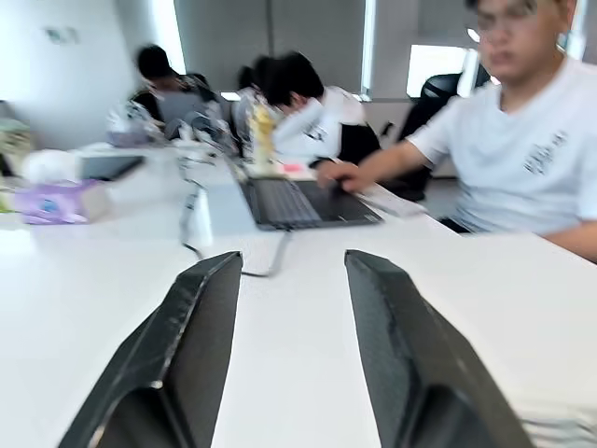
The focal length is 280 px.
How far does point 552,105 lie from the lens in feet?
1.962

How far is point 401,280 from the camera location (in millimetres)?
72

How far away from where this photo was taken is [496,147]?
0.710 m

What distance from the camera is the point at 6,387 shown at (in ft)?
0.749

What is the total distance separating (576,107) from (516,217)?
0.264 m

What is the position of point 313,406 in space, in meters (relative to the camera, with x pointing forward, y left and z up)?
(0.222, -0.013, -0.130)

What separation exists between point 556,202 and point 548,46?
333mm

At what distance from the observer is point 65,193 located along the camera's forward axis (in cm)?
53.4

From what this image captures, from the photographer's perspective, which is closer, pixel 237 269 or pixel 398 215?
pixel 237 269

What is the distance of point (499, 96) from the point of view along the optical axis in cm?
70.6

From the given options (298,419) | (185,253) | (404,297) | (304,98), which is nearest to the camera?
(404,297)

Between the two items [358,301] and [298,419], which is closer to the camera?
[358,301]

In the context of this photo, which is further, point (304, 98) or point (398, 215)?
point (304, 98)

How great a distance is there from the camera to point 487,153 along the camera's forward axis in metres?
0.736

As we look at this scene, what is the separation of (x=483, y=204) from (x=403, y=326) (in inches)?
35.10

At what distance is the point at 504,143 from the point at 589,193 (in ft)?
0.675

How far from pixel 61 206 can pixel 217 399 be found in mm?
641

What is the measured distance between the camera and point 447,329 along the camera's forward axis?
6.1 cm

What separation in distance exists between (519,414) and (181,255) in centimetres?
43.6

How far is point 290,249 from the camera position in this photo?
0.463m

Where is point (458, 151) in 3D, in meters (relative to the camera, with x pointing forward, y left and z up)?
(0.820, -0.464, 0.255)

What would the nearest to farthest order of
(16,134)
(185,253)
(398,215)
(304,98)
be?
(185,253) → (398,215) → (16,134) → (304,98)

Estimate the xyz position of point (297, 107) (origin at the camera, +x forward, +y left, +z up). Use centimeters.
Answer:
(129.0, 0.4, 60.0)
